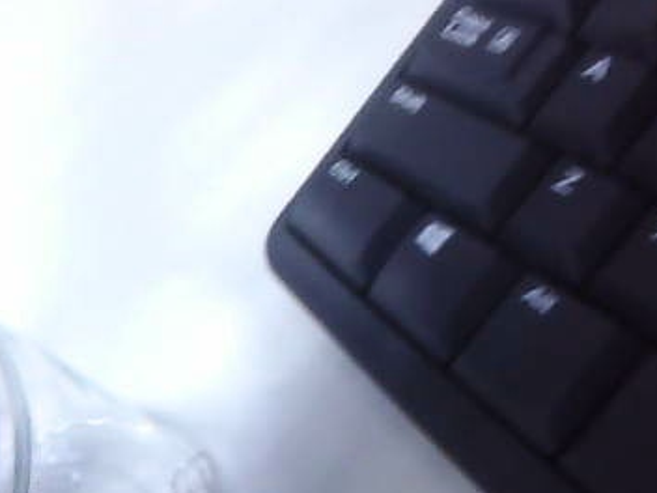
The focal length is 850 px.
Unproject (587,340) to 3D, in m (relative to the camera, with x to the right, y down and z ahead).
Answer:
(0.036, 0.013, 0.123)

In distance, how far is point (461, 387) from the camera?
0.132m

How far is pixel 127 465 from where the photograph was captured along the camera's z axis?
0.577 ft

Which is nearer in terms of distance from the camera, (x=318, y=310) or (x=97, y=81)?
(x=318, y=310)

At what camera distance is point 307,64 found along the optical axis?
0.709 ft

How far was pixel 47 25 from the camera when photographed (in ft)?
0.936

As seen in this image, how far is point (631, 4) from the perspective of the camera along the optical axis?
14.3 cm

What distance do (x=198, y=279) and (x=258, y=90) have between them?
55 millimetres

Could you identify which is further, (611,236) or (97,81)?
(97,81)

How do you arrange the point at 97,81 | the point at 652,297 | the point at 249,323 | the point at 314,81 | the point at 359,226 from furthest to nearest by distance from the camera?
the point at 97,81 → the point at 314,81 → the point at 249,323 → the point at 359,226 → the point at 652,297

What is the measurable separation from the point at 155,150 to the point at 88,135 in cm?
3.0

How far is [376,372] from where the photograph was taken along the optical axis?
14.5 centimetres

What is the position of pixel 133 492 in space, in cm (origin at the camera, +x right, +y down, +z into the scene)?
(-4.1, 5.1, 17.2)

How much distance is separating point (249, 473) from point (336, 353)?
0.095ft

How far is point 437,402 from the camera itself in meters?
0.135

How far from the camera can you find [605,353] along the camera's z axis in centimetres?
12.1

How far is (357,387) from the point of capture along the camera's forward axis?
16.2 cm

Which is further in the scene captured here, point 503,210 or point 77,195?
point 77,195

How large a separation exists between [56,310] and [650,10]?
0.149 meters

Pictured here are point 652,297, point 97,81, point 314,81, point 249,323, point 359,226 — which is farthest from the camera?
point 97,81

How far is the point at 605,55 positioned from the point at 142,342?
11.3cm

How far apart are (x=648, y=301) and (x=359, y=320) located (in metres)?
0.047

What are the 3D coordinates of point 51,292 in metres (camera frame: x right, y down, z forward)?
(-0.072, 0.012, 0.216)
